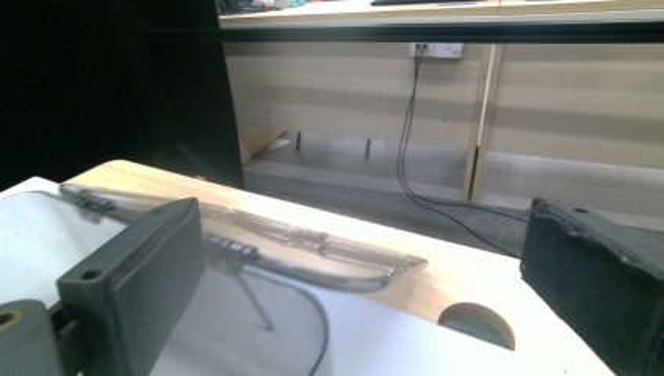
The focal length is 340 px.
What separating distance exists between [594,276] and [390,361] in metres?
0.153

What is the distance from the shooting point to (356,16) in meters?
1.142

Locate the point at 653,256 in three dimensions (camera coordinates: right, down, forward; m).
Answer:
(0.060, 0.013, 0.063)

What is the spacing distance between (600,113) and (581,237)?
1.276m

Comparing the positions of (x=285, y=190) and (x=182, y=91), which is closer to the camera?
(x=182, y=91)

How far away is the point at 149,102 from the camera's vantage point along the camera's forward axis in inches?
51.91

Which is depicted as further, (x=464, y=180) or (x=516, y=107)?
(x=464, y=180)

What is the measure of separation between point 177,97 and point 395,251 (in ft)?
4.127

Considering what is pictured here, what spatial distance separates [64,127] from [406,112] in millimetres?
1198

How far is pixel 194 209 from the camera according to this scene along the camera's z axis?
0.086 meters

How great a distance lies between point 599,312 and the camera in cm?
7.0

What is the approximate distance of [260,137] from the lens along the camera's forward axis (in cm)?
198.4

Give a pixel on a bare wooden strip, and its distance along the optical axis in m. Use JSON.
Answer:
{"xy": [439, 285], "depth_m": 0.271}

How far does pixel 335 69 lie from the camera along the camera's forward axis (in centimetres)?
133.1

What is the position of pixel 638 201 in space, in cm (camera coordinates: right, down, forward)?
(119.2, 5.4, 131.2)

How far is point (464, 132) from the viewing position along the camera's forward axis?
4.125ft

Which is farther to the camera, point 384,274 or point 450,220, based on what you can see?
point 450,220

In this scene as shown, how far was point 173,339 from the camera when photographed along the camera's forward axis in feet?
0.733
